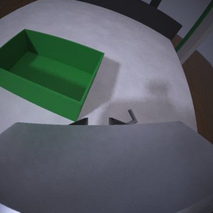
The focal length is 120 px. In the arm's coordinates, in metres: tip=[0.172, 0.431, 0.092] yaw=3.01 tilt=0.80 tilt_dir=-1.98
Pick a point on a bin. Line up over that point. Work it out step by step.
Bin: at (47, 70)
Going straight down, the gripper lands at: (87, 133)
Offset right in the image ≈ -0.094 m
Offset up in the image ≈ 0.125 m
Image right, in the arm's axes = (cos(yaw), sin(yaw)) = (cos(3.01), sin(3.01)) = (-0.991, 0.131)
Image up, in the arm's axes = (-sin(yaw), cos(yaw)) = (-0.131, -0.991)
Move = offset right × image right + offset up × image up = -0.094 × (-0.991, 0.131) + 0.125 × (-0.131, -0.991) = (0.077, -0.136) m
Target = tip + move = (0.172, 0.431) + (0.077, -0.136) = (0.249, 0.295) m
Length of the move = √(0.077² + (-0.136)²) = 0.156 m
Lined up already (within 0.02 m)? 0.156 ≥ 0.02, so no
